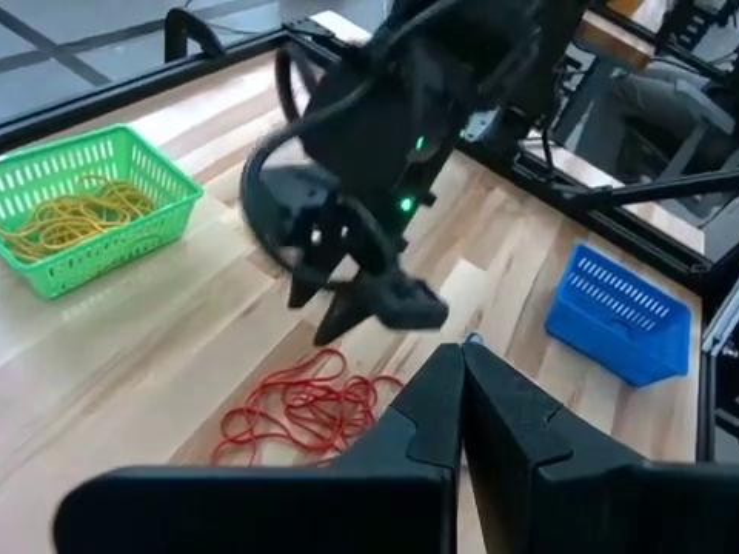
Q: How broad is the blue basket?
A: That'd be about 0.164 m.
